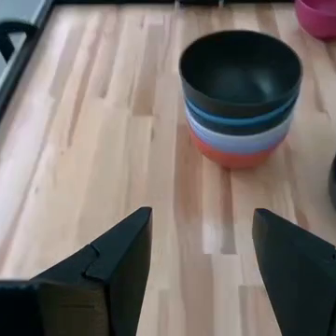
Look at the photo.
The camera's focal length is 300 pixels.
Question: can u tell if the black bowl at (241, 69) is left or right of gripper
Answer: right

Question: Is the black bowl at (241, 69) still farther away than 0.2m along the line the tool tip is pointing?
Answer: yes

